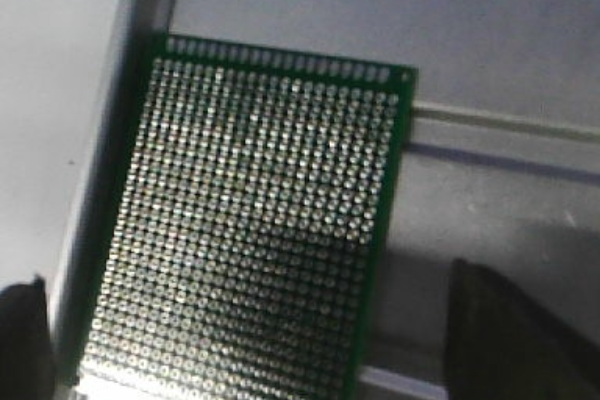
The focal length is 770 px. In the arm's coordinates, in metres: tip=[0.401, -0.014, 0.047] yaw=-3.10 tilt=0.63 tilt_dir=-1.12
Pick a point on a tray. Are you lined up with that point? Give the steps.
Tray: at (561, 5)
Where the gripper would land if it went straight down: (306, 320)
Gap right in the picture ≈ 0.052 m
Gap up in the picture ≈ 0.059 m
Picture right, in the arm's axes = (cos(yaw), sin(yaw)) = (cos(-3.10), sin(-3.10)) = (-0.999, -0.042)
Picture up, in the arm's axes = (-sin(yaw), cos(yaw)) = (0.042, -0.999)
Move = gap right × picture right + gap up × picture up = 0.052 × (-0.999, -0.042) + 0.059 × (0.042, -0.999) = (-0.049, -0.061) m
Target = tip + move = (0.401, -0.014) + (-0.049, -0.061) = (0.352, -0.075) m
Length of the move = √((-0.049)² + (-0.061)²) = 0.078 m
Lined up (within 0.02 m)? 0.078 ≥ 0.02, so no
